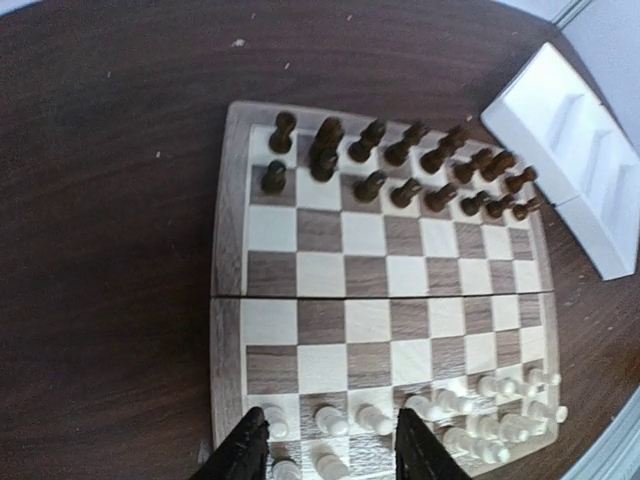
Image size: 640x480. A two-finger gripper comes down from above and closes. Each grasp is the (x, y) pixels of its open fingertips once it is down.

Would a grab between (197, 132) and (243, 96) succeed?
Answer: No

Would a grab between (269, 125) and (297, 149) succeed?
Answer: Yes

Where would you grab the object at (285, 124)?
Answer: [[258, 135], [302, 143]]

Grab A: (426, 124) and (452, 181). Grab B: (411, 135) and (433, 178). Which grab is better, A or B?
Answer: A

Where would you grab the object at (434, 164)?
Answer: [[428, 126], [452, 179]]

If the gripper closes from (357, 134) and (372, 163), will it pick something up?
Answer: Yes

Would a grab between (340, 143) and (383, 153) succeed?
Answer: Yes

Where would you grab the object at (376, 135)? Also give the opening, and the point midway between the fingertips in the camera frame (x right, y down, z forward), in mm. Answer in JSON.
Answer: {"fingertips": [[355, 131], [369, 168]], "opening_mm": 31, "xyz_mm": [24, -72, 233]}

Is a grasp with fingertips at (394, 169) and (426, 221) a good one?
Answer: No

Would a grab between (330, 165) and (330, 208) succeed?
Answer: No

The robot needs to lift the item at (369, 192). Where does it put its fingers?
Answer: [[366, 171], [367, 212]]

